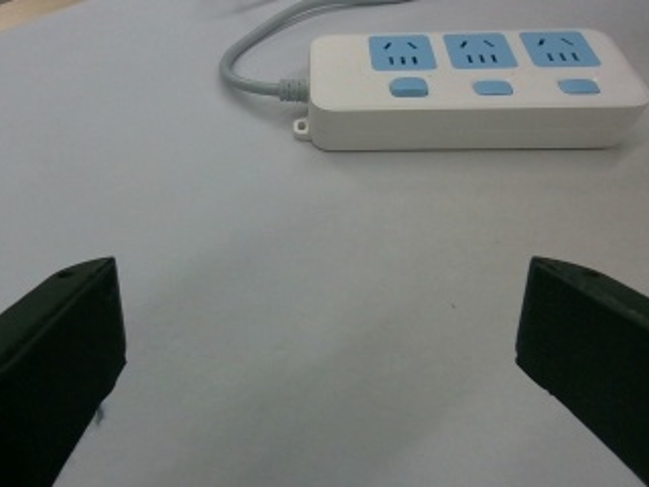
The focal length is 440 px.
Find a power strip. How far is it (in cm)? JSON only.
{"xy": [506, 88], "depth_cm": 22.0}
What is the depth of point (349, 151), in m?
0.237
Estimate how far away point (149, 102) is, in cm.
27.4
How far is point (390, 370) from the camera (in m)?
0.169
